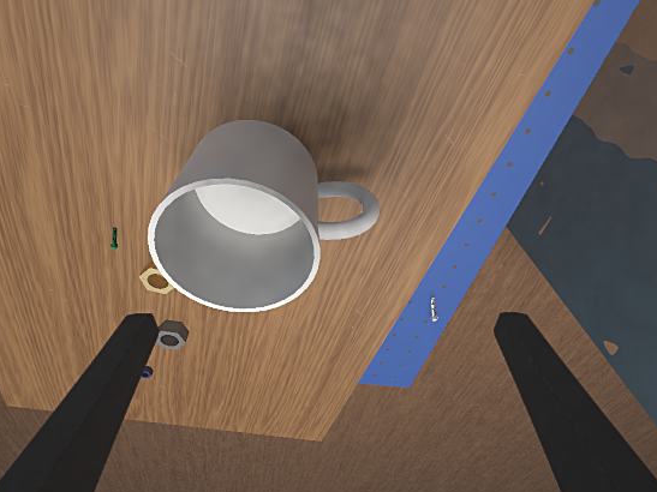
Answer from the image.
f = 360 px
**Question:** Please report the distance between the lens and the nut at <154, 280>.
**Answer:** 11.8in

**Question:** i need the depth for the bolt at <114, 239>
**Answer:** 10.9in

**Question:** What is the true 3D distance from the nut at <154, 280> to pixel <272, 90>?
**Answer:** 7.3in

**Question:** Pixel <334, 297> and pixel <437, 220>: which one is nearer to the camera?
**Answer:** pixel <437, 220>

**Question:** In this image, which is closer: pixel <537, 306> or the mug at <249, 226>?
**Answer:** the mug at <249, 226>

**Question:** How far from the bolt at <114, 239> is the mug at <249, 226>?
**Answer:** 4.2in

**Question:** Between pixel <205, 435> and pixel <11, 21>, what's closest to the camera?
**Answer:** pixel <11, 21>

**Question:** Who is nearer to the camera, pixel <429, 183> or pixel <272, 90>?
**Answer:** pixel <272, 90>

